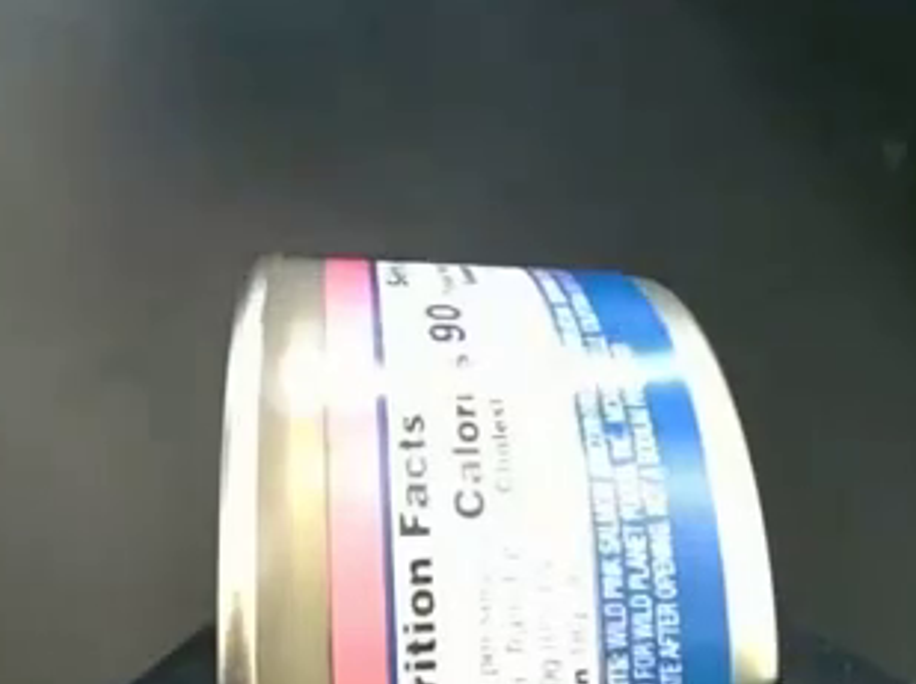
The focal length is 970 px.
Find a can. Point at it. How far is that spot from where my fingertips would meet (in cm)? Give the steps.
Where the fingertips would meet: pixel (493, 618), depth ~ 10.9 cm
Can: pixel (499, 587), depth ~ 8.0 cm
Forward = object depth - fingertip depth = 8.0 - 10.9 = -2.9 cm
Right of the fingertips ~ -0.2 cm
Down from the fingertips ~ -0.7 cm
Total distance = sqrt(forward**2 + right**2 + down**2) = sqrt((-2.9)**2 + (-0.2)**2 + (-0.7)**2) = 3.0 cm
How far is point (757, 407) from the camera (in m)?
0.20
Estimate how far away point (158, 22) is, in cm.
20.3
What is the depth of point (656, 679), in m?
0.08
